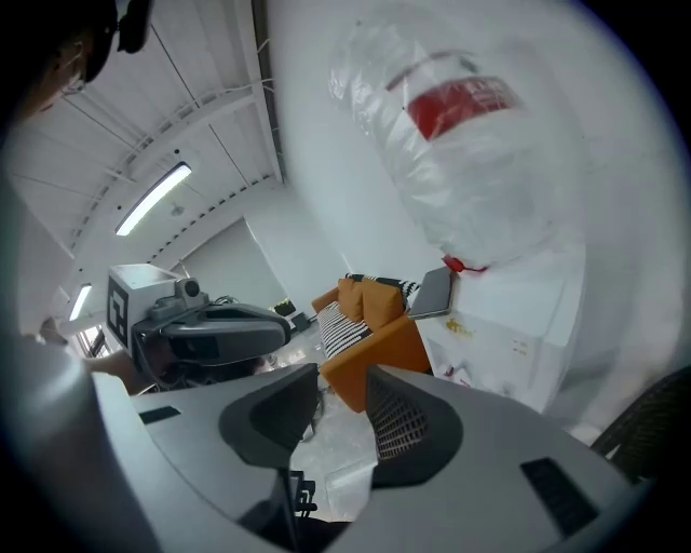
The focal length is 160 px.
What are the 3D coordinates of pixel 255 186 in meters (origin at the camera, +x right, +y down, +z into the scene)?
(-1.635, -1.826, 2.613)

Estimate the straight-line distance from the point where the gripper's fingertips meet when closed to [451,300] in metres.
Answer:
0.22

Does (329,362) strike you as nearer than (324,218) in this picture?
Yes

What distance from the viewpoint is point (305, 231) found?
2.80 metres

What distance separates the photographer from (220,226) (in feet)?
8.53

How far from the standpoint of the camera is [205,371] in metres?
0.12

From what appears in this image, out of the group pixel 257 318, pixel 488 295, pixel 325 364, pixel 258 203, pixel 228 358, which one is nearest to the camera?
pixel 228 358

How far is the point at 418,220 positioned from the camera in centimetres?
27.0

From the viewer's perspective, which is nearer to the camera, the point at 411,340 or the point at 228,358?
the point at 228,358

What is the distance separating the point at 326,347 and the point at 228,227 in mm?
2986

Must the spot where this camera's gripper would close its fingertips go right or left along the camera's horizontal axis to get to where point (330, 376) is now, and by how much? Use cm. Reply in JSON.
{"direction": "left", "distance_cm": 4.6}

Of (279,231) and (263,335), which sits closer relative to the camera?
(263,335)

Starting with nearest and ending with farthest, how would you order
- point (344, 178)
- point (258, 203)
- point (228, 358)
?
point (228, 358) < point (344, 178) < point (258, 203)

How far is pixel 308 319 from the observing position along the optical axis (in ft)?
9.73

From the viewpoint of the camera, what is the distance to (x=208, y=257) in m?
2.71

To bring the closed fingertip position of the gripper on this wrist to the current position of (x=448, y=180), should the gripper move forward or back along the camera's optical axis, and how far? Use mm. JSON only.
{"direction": "forward", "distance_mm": 57}

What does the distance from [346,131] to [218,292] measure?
3411 millimetres

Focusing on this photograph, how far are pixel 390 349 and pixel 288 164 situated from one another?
263.8cm

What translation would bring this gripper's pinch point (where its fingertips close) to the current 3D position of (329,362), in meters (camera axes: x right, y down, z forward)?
(-0.053, 0.341, 0.655)

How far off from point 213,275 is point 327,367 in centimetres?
325.3

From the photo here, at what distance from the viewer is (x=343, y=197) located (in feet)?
3.78

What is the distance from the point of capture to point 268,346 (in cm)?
11.8

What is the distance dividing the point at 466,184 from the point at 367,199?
2.739ft

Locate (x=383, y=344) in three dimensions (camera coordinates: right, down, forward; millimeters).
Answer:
(206, 302, 763)

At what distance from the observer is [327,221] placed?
6.208 ft

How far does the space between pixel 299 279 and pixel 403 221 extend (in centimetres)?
241.5

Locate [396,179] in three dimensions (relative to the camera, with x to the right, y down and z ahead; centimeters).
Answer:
(9.6, -18.0, 25.0)
